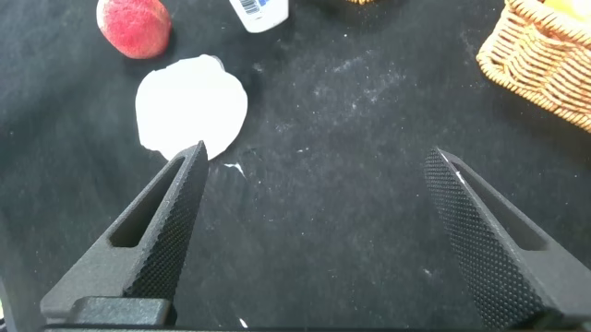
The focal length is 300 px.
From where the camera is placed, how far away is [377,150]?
0.237 meters

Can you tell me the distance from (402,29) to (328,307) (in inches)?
9.44

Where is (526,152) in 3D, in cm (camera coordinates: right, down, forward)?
(16.1, -1.1, 20.5)

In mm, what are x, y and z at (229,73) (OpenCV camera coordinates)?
(-66, -99, 308)

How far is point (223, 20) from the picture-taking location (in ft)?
1.102

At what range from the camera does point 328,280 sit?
0.218m

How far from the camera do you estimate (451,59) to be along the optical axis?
243mm

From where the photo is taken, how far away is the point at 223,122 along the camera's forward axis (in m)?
0.272

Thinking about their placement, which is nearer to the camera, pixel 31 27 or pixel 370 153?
pixel 370 153

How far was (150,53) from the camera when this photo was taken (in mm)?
330

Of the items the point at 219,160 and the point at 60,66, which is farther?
the point at 60,66

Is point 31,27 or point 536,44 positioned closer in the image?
point 536,44

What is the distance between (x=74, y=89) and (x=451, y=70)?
1.395 feet

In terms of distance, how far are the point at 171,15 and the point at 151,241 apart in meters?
0.371

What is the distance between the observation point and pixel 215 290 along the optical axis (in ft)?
0.787

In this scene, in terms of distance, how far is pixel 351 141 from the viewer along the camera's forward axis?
9.69 inches

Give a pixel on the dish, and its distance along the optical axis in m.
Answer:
[192, 105], 0.266 m

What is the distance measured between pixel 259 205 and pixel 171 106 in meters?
0.123
